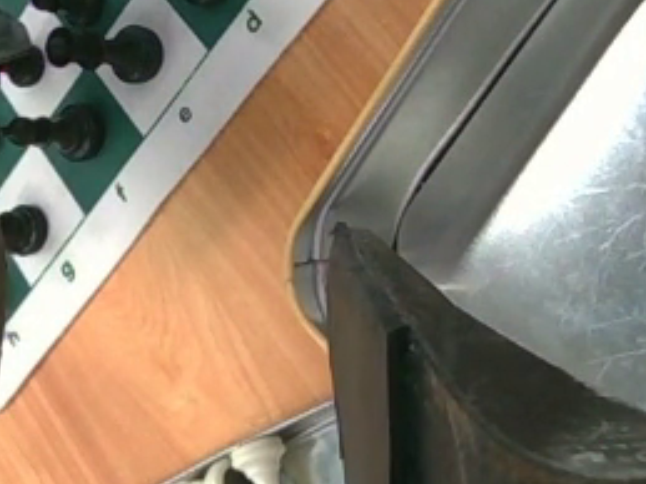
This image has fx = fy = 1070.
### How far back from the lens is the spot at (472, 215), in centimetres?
Approx. 28 cm

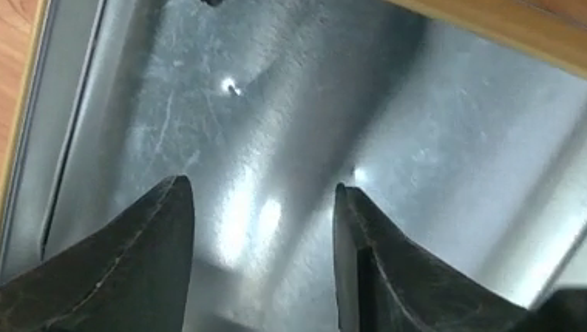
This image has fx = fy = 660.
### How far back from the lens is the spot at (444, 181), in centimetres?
Approx. 23 cm

